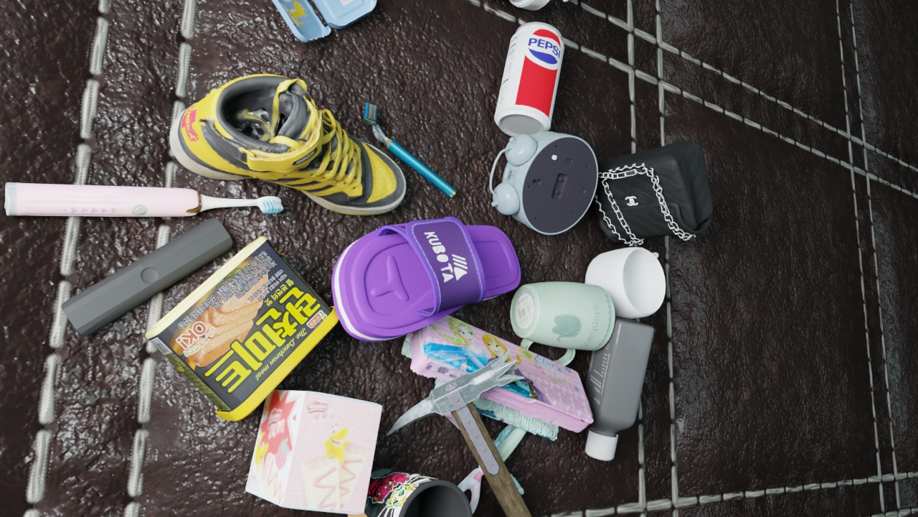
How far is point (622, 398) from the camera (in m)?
0.79
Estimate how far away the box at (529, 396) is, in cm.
73.7
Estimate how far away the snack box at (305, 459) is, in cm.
58.8
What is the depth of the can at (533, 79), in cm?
82.9
